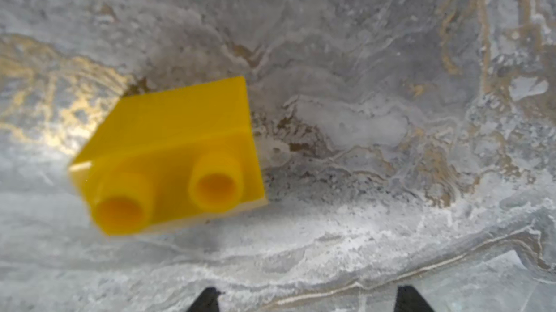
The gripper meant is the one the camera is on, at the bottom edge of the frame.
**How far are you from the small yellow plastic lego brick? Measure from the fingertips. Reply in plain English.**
The straight-line distance between the gripper tips and the small yellow plastic lego brick is 6.6 cm.

